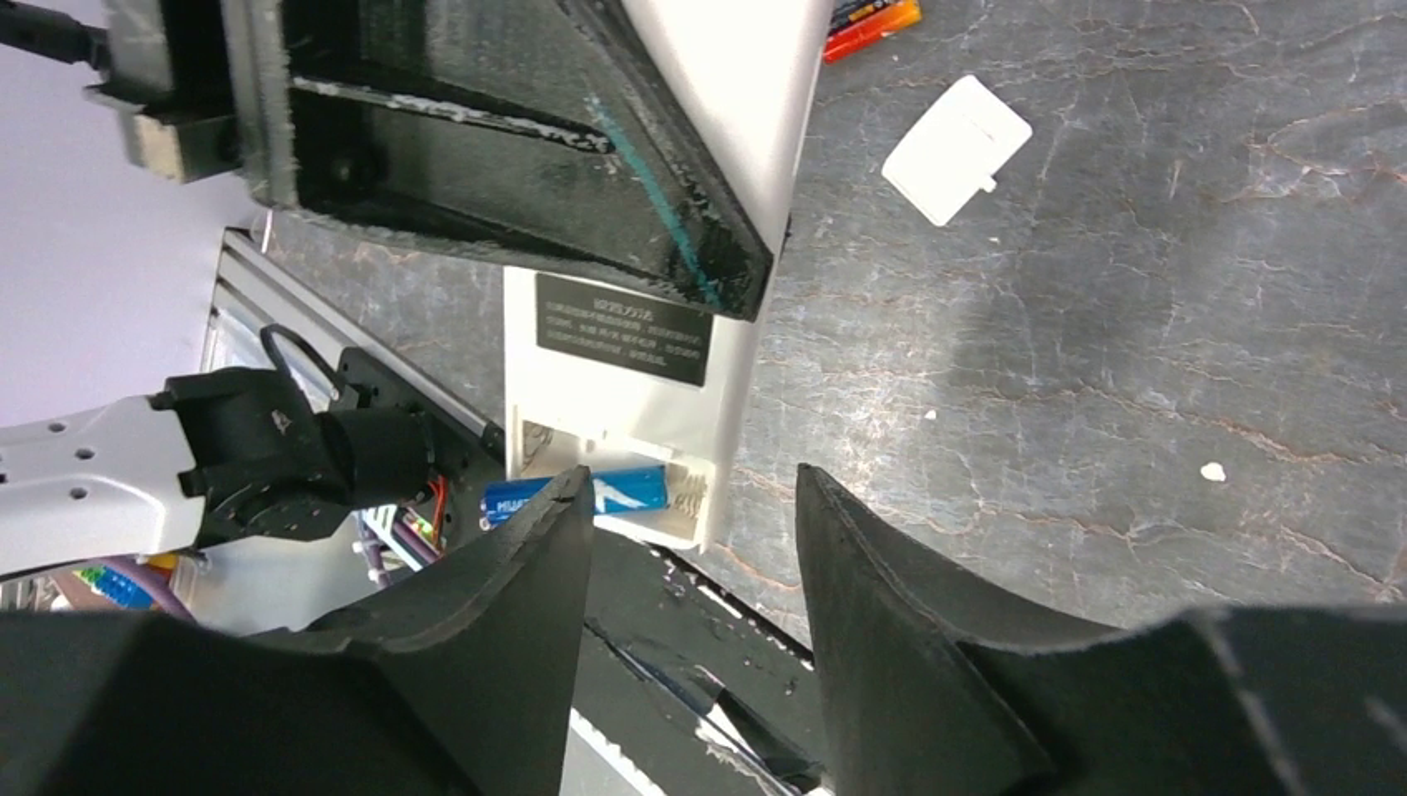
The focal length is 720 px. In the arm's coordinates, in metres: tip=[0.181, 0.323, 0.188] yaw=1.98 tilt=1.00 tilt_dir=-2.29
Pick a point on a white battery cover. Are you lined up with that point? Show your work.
White battery cover: at (953, 150)
Where the gripper would land if it went straight down: (717, 477)
Error right in the picture ≈ 0.010 m
Error up in the picture ≈ 0.113 m
Picture right, in the arm's axes = (cos(yaw), sin(yaw)) = (cos(1.98), sin(1.98)) = (-0.398, 0.917)
Picture up, in the arm's axes = (-sin(yaw), cos(yaw)) = (-0.917, -0.398)
Move = error right · picture right + error up · picture up = 0.010 · (-0.398, 0.917) + 0.113 · (-0.917, -0.398) = (-0.108, -0.036) m
Goal = tip + move = (0.181, 0.323) + (-0.108, -0.036) = (0.073, 0.287) m
Length of the move = √((-0.108)² + (-0.036)²) = 0.114 m
Lined up (within 0.02 m)? 0.114 ≥ 0.02, so no
